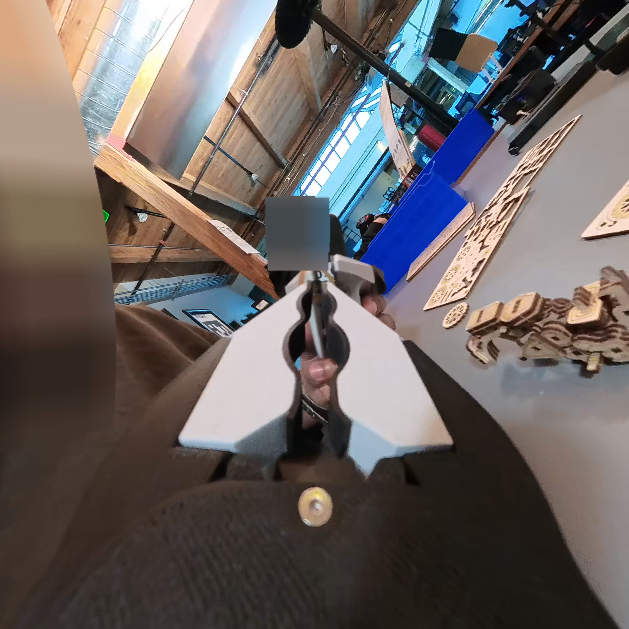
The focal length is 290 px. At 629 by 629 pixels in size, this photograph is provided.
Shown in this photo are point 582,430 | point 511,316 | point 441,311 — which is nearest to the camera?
point 582,430

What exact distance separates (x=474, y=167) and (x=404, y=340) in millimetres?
916

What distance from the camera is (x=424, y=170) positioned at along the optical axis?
0.851 metres

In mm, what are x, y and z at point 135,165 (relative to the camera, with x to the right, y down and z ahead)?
(-1347, -1127, 2148)

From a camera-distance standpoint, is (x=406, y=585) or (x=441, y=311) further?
(x=441, y=311)

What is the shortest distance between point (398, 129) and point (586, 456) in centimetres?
143.4

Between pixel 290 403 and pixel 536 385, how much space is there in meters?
0.151

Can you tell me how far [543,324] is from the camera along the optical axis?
13.9cm

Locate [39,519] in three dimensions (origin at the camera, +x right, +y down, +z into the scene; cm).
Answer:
(-15.7, 11.7, 16.8)

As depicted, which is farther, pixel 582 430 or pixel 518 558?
pixel 582 430

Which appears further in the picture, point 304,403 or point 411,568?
point 304,403

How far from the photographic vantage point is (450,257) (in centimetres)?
44.0

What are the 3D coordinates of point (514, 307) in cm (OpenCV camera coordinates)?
(10.4, -0.4, 14.8)

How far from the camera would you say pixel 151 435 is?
2.61 inches

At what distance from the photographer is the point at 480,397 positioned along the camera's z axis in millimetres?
186

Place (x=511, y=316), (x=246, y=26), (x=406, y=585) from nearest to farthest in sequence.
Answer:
(x=406, y=585) → (x=511, y=316) → (x=246, y=26)

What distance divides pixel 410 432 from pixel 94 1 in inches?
130.69

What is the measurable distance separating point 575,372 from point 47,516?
0.299 meters

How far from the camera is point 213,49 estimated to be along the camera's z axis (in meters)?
2.160

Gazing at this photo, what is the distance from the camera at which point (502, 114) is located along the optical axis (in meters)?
0.693

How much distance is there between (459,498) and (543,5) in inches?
145.52

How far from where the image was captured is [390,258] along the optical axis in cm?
64.5

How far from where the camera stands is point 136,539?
47 millimetres
